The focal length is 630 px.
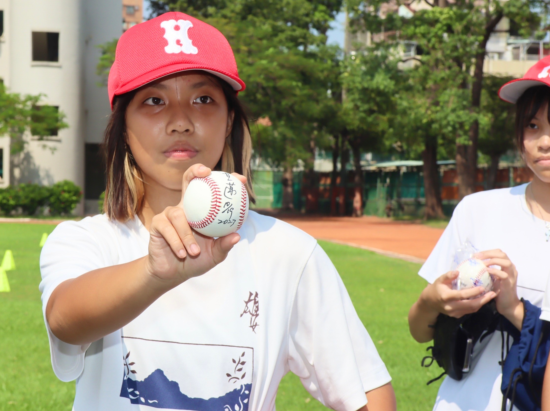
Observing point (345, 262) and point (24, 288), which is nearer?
point (24, 288)

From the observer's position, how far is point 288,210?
136 ft

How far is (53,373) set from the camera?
5.87 m

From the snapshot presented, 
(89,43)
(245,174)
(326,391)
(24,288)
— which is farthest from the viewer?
(89,43)

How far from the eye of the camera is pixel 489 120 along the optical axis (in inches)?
1012

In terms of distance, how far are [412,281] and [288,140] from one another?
1948cm

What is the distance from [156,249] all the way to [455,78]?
25.2m

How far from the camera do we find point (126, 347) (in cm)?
175

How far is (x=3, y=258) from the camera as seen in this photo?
12.3 metres

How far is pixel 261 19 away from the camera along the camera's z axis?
33715mm

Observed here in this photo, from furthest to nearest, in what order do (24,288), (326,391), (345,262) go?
(345,262), (24,288), (326,391)

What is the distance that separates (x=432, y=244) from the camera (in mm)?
18923

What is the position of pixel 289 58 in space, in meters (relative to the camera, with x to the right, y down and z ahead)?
(0.67, -6.88, 29.57)

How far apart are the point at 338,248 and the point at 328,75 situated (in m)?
18.0

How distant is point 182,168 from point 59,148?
30.5m

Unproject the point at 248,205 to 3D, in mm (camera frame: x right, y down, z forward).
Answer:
(-68, 0, 1603)

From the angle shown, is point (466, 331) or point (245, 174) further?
point (466, 331)

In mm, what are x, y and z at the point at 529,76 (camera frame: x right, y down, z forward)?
(1077, -545, 2661)

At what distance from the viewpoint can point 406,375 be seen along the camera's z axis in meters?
5.90

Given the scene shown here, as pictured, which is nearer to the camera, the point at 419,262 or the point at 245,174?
the point at 245,174

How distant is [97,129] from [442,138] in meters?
17.2

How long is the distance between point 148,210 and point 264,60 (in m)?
27.8

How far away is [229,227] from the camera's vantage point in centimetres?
150
